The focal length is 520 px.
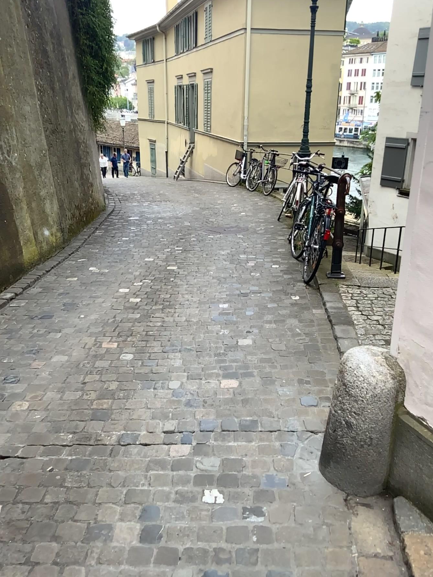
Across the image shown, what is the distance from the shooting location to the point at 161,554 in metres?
1.79

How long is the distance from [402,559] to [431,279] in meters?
0.96

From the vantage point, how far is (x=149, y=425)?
2.56 metres

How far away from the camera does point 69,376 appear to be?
3.09 m

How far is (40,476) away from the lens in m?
2.20

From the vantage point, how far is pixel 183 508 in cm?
201

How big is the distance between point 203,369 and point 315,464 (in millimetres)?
1076

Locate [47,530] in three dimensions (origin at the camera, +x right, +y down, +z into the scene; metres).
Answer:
(-0.62, 0.89, 1.91)

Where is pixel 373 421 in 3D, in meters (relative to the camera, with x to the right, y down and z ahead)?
(0.60, 0.51, 1.97)

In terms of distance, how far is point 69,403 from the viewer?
2.78 meters

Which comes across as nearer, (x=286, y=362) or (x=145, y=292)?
(x=286, y=362)

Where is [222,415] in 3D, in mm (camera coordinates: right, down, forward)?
(32, 649, 2627)

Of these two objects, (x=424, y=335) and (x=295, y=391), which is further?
(x=295, y=391)

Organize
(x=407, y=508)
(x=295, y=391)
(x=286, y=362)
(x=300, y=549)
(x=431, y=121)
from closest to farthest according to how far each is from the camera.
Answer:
(x=431, y=121)
(x=300, y=549)
(x=407, y=508)
(x=295, y=391)
(x=286, y=362)

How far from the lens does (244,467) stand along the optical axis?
2.23 metres

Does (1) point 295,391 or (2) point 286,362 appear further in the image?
(2) point 286,362

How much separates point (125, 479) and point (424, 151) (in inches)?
67.6

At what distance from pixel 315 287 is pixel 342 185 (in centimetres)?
97

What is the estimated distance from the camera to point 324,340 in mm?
3515

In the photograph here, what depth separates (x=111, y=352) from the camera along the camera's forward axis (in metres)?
3.43

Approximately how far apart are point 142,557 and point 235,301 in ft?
9.02

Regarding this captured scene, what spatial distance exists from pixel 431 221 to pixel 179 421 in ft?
5.08

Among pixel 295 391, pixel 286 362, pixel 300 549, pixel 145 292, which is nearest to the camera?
pixel 300 549
